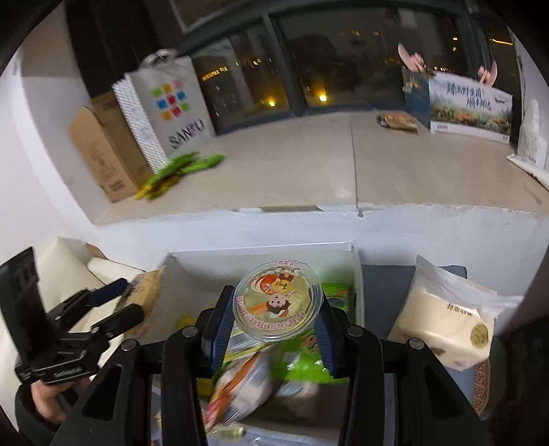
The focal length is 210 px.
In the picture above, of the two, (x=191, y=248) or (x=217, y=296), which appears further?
(x=191, y=248)

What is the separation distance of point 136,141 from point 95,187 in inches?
11.00

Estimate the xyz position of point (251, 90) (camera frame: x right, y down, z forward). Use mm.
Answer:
(-71, -555, 658)

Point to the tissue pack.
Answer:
(445, 318)

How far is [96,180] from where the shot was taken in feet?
1.998

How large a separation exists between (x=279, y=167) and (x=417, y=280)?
1.025ft

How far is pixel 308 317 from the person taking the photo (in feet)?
0.317

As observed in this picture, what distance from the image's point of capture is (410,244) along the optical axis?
0.261 metres

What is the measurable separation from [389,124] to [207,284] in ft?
1.744

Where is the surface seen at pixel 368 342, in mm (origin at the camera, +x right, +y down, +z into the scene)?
(37, 39, 66)

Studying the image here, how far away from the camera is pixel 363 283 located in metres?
0.307

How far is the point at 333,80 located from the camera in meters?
0.545

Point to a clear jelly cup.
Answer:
(278,305)

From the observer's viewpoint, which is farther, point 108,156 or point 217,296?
point 108,156

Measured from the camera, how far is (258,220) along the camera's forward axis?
32.3cm

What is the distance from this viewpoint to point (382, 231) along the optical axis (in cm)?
26.5

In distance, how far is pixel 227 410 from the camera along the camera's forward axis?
0.112 meters

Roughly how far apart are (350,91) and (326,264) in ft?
2.105

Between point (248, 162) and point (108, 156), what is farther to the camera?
point (108, 156)
